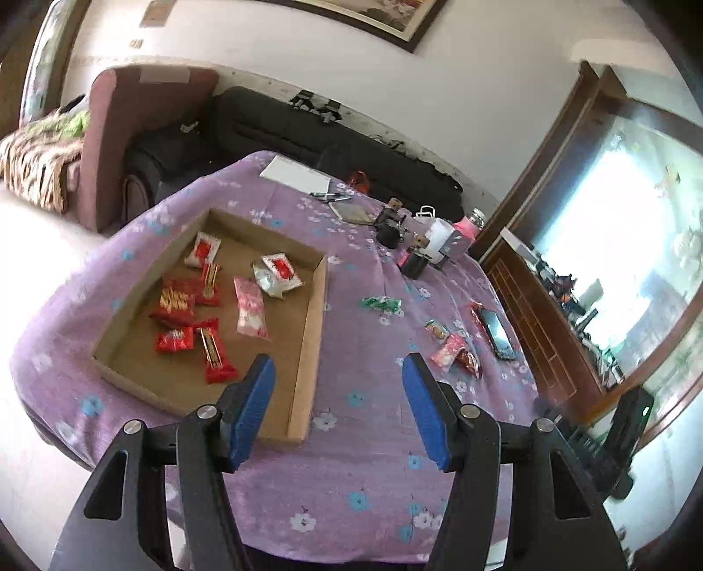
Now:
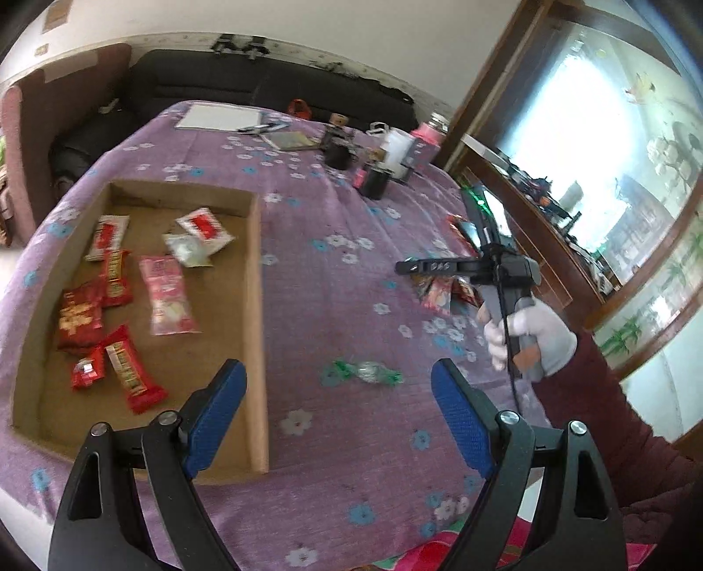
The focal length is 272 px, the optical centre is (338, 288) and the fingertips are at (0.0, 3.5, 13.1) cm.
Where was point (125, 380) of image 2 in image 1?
[209, 355]
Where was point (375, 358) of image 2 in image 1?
[390, 395]
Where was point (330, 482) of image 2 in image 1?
[340, 470]
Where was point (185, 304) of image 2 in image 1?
[263, 319]
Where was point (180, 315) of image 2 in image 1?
[259, 325]
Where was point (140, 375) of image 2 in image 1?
[220, 356]
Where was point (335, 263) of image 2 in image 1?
[373, 322]
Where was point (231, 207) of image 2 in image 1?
[303, 259]
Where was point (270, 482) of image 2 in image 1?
[297, 457]
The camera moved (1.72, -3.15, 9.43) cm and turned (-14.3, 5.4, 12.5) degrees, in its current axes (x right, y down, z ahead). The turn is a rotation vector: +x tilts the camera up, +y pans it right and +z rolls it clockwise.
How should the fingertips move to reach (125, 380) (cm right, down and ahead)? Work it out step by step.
In image 1: (209, 355)
Lens distortion: too large to triangulate
Estimated depth: about 14.4 cm
Right of the camera: about -15.5 cm
Down from the camera: about 6.7 cm
From the fingertips = (right, down, depth) - fingertips = (-15.5, 6.7, 14.4) - (0.0, 3.5, 13.1) = (-15.5, 3.2, 1.3) cm
Between the fingers? no
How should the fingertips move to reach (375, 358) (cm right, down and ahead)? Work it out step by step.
In image 1: (390, 395)
Lens distortion: too large to triangulate
Estimated depth: about 26.8 cm
Right of the camera: about 3.7 cm
Down from the camera: about 7.1 cm
From the fingertips = (right, down, depth) - fingertips = (3.7, 7.1, 26.8) - (0.0, 3.5, 13.1) = (3.7, 3.6, 13.7) cm
Between the fingers? no
